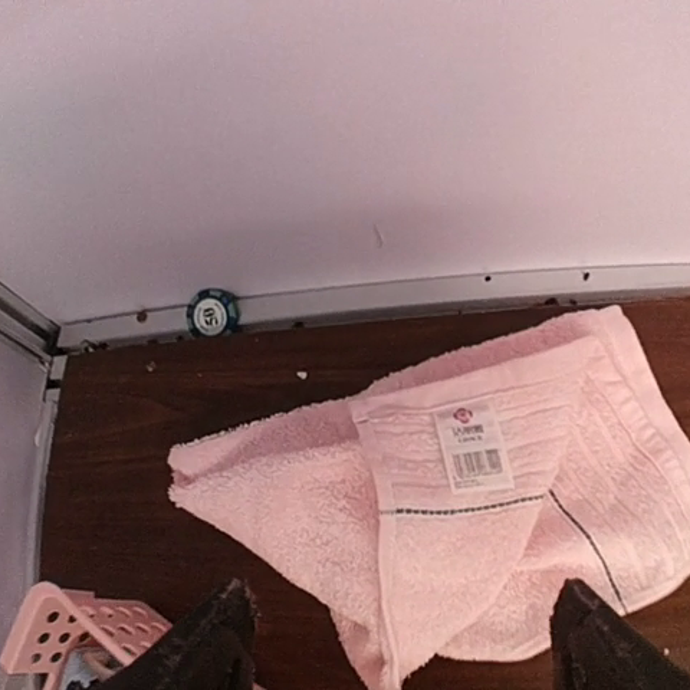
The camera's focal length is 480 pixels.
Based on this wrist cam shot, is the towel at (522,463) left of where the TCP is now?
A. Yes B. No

B. No

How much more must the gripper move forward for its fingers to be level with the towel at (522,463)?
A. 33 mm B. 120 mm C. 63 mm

B. 120 mm

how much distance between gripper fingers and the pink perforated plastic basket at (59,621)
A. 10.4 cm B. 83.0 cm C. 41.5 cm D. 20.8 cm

D. 20.8 cm

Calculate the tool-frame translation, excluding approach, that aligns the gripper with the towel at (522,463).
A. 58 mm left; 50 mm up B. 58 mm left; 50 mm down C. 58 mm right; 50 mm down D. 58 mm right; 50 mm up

C. 58 mm right; 50 mm down

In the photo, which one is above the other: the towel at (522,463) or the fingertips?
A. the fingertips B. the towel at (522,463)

B. the towel at (522,463)

